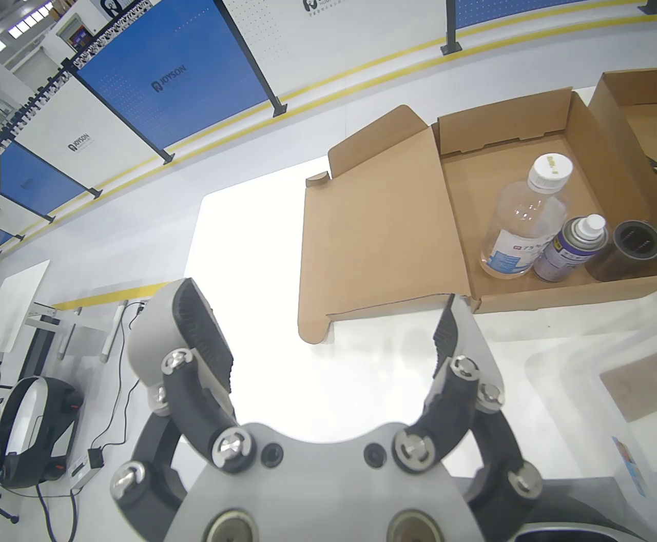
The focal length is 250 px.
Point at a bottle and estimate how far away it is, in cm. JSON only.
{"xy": [532, 209], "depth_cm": 22.4}
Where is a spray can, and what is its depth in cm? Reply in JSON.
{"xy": [580, 239], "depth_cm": 23.7}
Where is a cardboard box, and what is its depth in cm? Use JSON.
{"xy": [395, 230], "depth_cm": 38.1}
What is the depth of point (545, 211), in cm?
21.9
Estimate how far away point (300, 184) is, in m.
0.56
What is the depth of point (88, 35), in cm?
160.5
